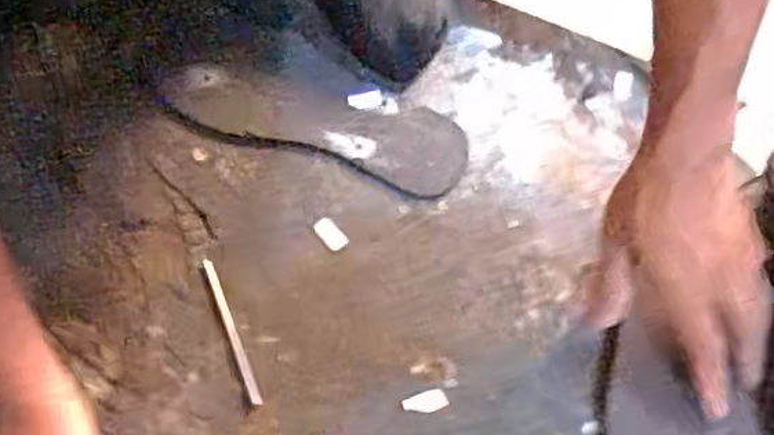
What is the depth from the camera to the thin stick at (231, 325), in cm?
54.1
